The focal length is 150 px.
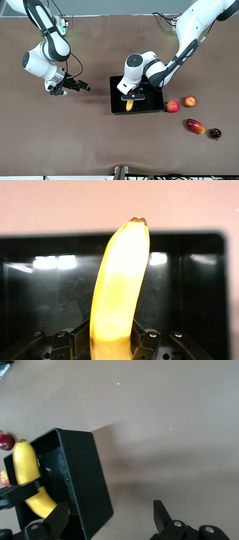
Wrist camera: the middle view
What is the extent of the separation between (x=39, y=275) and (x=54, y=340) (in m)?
0.18

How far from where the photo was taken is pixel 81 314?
241 millimetres

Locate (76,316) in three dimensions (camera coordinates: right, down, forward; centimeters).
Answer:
(-7.4, 7.5, 24.1)

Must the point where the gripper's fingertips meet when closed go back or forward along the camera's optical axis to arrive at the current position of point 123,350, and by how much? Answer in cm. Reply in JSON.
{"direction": "back", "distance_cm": 5.0}

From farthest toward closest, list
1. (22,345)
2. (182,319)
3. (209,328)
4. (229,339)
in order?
1. (182,319)
2. (209,328)
3. (229,339)
4. (22,345)

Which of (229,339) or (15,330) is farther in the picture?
(15,330)

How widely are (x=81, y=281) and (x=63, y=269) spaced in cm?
3.7

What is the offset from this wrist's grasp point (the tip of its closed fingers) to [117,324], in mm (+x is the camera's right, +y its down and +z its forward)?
(8, -21, -52)

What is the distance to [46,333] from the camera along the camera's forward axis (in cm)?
24.2

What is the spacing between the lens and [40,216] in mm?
248

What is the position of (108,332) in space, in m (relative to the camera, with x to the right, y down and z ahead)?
(-0.010, 0.047, 0.112)

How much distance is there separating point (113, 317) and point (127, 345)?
0.03 m

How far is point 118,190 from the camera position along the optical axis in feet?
0.81

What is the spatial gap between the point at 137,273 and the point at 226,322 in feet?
0.40

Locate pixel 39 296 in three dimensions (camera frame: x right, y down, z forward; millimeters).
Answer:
(-140, 42, 247)

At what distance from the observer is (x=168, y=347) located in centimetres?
10.1

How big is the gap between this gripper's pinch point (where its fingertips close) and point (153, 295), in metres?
0.10

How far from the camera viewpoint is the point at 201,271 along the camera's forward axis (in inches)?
7.51

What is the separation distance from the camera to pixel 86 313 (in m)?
0.24

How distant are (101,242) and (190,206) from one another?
0.576ft

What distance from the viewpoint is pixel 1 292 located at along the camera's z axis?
0.772 ft

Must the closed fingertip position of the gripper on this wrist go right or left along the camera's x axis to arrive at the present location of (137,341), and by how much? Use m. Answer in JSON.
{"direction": "right", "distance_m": 0.023}

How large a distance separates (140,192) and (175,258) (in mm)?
128

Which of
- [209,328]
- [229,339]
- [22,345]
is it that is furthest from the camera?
[209,328]

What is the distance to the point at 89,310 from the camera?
9.46 inches

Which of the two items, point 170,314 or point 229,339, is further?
point 170,314

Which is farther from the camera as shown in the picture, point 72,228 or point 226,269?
point 72,228
